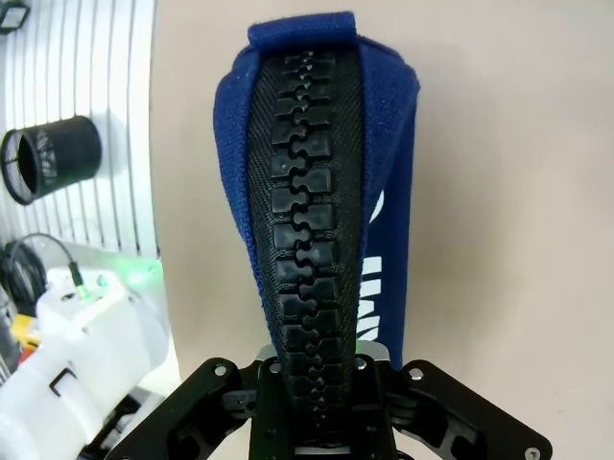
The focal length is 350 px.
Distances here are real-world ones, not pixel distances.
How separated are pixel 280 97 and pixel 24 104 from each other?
0.504 m

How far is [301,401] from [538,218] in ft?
0.462

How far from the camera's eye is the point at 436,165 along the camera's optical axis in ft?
0.490

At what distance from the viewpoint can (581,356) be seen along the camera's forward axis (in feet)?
0.546

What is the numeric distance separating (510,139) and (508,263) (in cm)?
6.2

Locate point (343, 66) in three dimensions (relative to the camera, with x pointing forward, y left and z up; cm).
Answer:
(6.8, -0.8, 3.6)

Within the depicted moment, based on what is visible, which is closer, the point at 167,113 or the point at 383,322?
the point at 383,322

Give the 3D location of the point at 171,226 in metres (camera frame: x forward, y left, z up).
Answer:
(0.191, 0.078, 0.006)

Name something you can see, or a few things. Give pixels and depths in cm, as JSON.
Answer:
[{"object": "pouch", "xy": [317, 183], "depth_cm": 6.4}]

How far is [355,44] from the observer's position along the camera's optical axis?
0.233 feet

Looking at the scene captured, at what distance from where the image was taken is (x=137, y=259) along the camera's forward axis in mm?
388

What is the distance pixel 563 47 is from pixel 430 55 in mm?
69

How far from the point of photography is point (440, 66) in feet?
0.434

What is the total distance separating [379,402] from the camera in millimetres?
86

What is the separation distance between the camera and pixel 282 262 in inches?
2.75

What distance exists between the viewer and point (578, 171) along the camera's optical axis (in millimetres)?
132

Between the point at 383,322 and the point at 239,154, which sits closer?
the point at 239,154

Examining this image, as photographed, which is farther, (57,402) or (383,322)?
(57,402)
